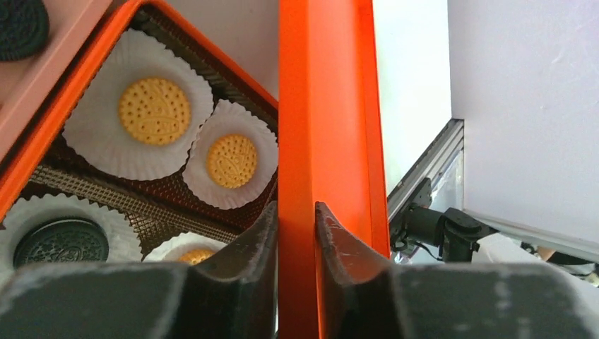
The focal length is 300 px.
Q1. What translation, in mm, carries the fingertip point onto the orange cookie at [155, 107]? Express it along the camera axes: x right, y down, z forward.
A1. (-100, -62, 60)

